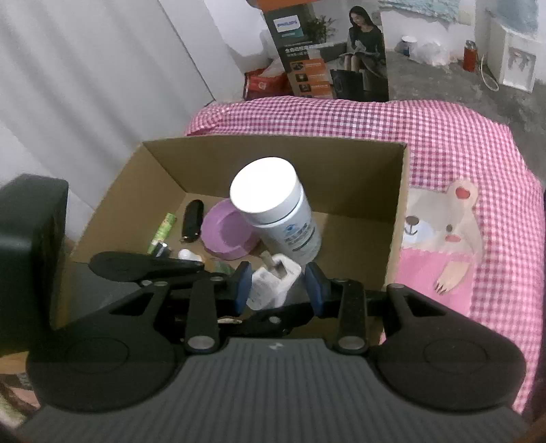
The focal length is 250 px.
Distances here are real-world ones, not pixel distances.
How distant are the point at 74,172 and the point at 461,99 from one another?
1920 millimetres

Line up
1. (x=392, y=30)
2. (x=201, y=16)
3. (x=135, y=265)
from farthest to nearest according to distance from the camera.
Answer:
(x=392, y=30) → (x=201, y=16) → (x=135, y=265)

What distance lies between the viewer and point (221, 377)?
45mm

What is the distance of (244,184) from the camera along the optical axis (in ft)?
0.656

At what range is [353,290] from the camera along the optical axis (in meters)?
0.089

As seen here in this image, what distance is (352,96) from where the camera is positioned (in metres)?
1.051

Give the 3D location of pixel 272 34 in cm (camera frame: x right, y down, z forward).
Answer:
(-1.8, -72.1, 87.2)

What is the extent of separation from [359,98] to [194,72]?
3.303ft

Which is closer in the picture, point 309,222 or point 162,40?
point 309,222

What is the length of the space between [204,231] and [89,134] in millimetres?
1116

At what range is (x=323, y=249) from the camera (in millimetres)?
267

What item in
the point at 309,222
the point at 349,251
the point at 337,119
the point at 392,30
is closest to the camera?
the point at 309,222

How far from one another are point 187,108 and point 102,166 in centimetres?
61.7

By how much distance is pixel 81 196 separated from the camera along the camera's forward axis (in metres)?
1.001

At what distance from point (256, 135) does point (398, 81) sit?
1276 mm

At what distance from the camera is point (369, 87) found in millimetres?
976

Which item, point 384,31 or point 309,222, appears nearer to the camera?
point 309,222

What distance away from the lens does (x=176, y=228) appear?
0.353 m

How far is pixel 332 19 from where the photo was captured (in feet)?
2.469

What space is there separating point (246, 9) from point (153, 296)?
1687 millimetres

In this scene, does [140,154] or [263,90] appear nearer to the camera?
[140,154]

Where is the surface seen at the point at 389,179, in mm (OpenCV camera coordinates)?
(98, -27, 208)

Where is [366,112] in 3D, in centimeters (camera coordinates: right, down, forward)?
(13.5, -14.7, 35.0)
